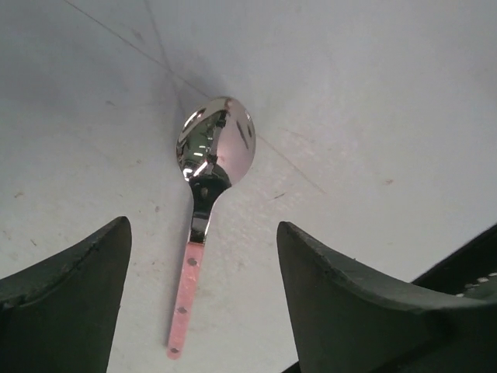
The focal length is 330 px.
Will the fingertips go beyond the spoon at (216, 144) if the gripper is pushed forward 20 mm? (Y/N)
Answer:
N.
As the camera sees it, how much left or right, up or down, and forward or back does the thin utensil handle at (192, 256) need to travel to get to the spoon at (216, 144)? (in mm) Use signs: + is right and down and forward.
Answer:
(13, -66, -47)
